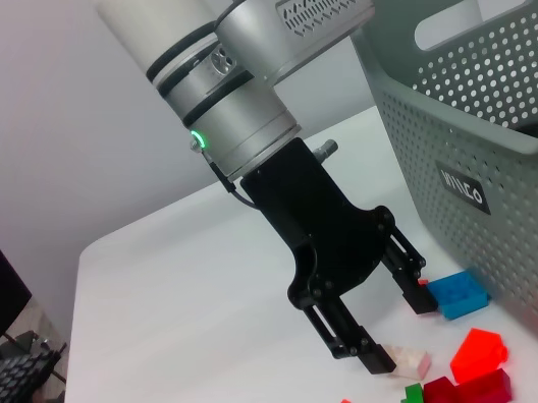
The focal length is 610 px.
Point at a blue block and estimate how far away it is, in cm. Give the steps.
Location: (459, 293)
Edges: (438, 302), (479, 286)
Size in pixels = √((479 − 438)² + (302 − 286)²) = 44 px
Real size ≈ 2.8 cm
Depth = focal length × real size ÷ size in pixels = 610 × 2.8 ÷ 44 = 38.8 cm
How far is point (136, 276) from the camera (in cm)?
61.5
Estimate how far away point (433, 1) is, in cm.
48.6
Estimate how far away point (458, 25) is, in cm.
81.9
